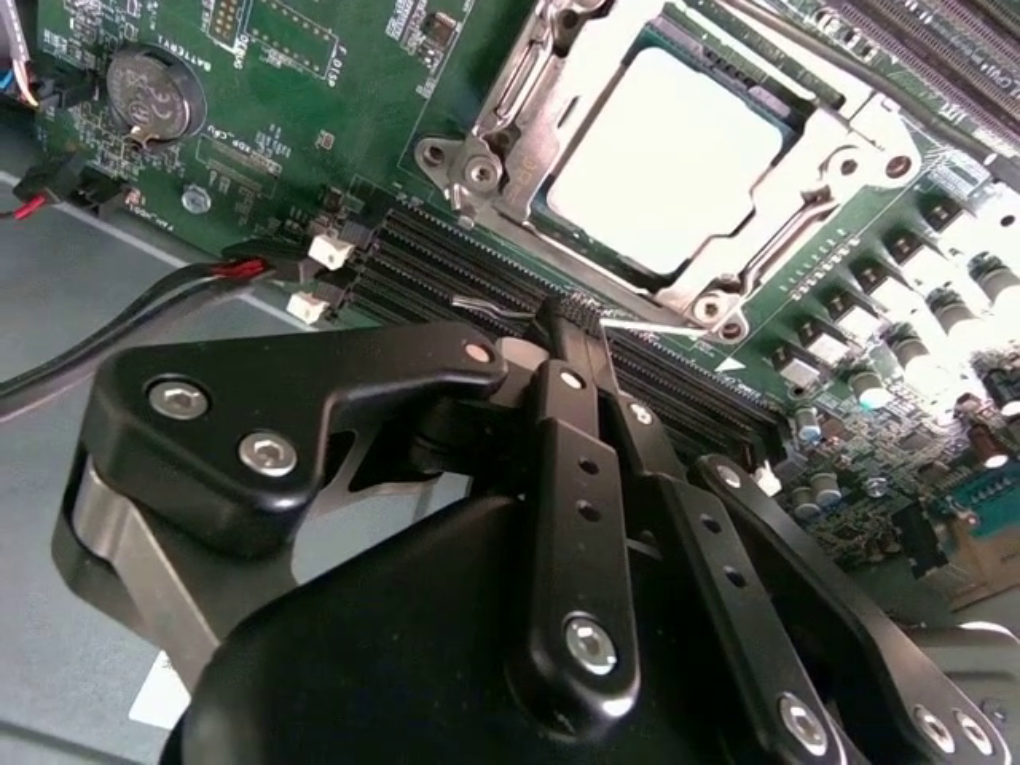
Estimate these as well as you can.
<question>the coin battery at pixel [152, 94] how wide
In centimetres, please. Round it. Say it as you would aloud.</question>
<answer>Two centimetres.</answer>
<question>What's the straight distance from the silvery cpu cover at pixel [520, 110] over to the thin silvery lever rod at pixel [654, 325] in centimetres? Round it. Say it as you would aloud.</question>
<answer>Seven centimetres.</answer>
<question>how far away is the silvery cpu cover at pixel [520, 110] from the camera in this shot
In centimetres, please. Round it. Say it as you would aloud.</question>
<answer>Fourteen centimetres.</answer>
